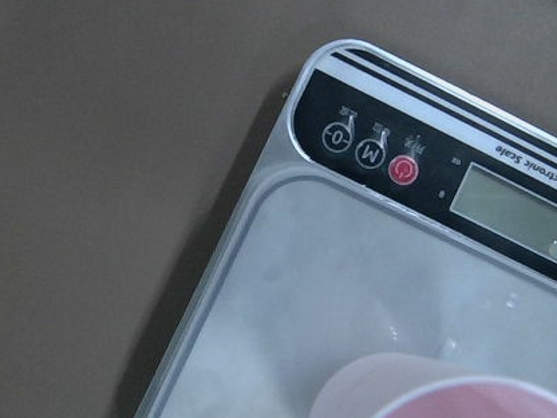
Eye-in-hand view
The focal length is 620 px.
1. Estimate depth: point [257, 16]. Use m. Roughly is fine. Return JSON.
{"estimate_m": 0.26}
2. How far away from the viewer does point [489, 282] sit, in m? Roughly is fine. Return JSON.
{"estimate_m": 0.23}
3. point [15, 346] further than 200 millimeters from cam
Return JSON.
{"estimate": true}
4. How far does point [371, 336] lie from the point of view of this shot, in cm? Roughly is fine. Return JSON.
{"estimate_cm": 23}
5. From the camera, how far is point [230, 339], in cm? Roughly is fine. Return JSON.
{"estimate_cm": 23}
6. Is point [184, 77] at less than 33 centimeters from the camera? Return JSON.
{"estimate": true}
